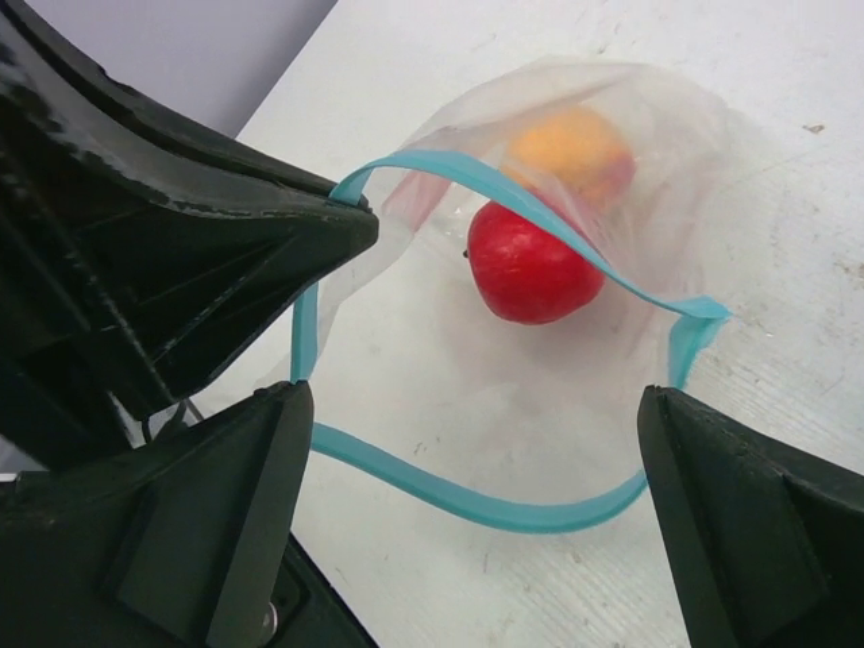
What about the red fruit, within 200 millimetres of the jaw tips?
Yes
